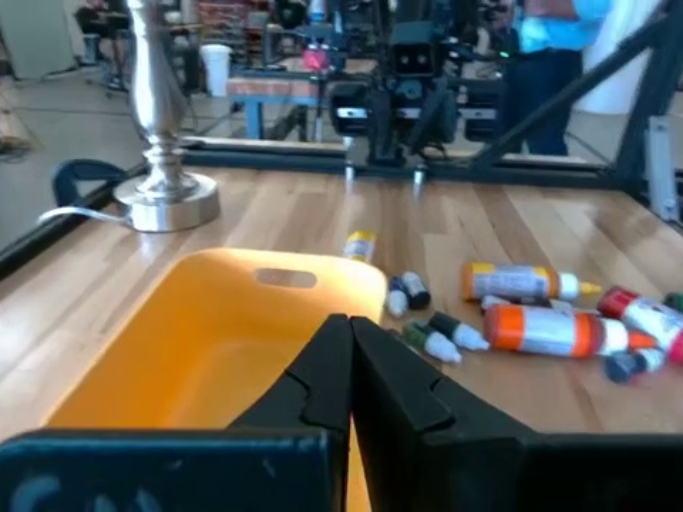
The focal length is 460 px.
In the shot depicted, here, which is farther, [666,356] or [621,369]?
[666,356]

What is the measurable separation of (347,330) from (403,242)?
1.470 feet

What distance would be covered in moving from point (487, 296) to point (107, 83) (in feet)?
19.456

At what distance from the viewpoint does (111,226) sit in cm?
54.2

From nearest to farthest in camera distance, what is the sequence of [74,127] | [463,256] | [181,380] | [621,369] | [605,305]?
1. [181,380]
2. [621,369]
3. [605,305]
4. [463,256]
5. [74,127]

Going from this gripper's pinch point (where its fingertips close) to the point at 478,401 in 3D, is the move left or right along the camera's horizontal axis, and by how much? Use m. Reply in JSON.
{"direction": "right", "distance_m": 0.017}

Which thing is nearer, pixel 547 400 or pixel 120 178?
pixel 547 400

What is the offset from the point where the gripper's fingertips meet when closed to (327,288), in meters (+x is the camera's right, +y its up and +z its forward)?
(-0.014, -0.003, 0.223)

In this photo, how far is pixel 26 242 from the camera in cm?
46.6

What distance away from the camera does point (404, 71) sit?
50.5 cm

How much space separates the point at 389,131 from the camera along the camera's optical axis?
0.499 metres

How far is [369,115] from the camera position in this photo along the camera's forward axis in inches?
20.42

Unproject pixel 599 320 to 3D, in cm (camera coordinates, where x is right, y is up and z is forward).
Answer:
(19.5, -4.9, 36.0)

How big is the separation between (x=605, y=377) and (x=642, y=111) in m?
0.493

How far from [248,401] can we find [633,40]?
2.207 feet

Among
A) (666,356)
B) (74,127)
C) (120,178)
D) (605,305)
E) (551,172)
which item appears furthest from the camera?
(74,127)

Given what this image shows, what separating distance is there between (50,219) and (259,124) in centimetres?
140.4

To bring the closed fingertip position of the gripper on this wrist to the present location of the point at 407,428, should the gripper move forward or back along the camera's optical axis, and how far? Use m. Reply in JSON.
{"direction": "back", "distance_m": 0.046}

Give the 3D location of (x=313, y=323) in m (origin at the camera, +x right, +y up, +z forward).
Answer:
(-0.022, -0.051, 0.347)

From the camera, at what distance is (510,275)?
415 millimetres

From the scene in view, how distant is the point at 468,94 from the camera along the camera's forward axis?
0.489 metres

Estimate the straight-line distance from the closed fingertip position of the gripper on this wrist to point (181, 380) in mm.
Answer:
239

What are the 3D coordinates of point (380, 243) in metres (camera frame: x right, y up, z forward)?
(0.043, 0.014, 0.532)

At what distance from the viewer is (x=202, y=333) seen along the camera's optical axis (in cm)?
33.8

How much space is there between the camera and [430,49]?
0.484 meters

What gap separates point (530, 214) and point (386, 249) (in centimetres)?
23.2

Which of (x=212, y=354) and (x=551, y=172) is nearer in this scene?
(x=212, y=354)
